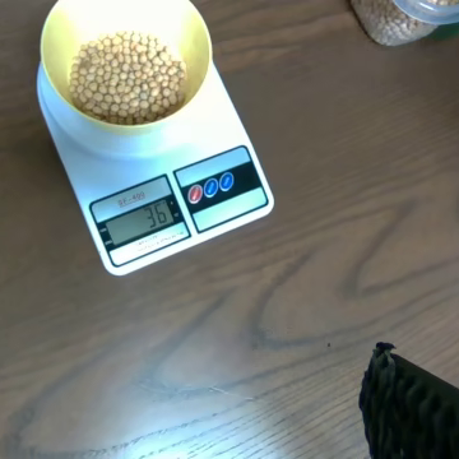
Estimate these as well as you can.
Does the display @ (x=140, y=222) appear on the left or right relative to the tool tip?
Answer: left
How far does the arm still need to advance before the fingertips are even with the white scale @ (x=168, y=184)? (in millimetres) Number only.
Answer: 247
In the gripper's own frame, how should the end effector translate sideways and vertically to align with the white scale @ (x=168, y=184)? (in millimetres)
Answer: 4 left and 42 down
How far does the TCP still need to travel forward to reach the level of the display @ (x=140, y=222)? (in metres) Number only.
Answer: 0.228
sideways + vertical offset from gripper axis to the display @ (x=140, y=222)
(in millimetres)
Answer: 26 left and 67 down
